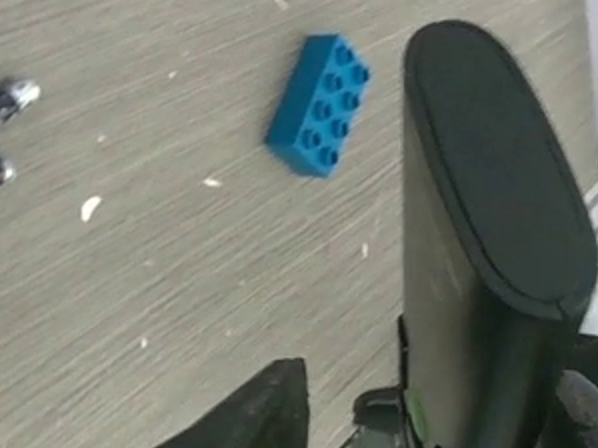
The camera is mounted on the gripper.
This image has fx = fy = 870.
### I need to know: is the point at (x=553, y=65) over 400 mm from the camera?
yes

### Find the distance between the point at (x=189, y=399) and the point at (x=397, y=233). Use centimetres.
17.7 cm

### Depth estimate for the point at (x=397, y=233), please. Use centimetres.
51.7 cm

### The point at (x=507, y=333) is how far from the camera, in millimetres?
91 mm

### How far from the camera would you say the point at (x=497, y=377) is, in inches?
4.0 in

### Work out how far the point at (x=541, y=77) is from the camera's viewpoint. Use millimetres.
655 mm

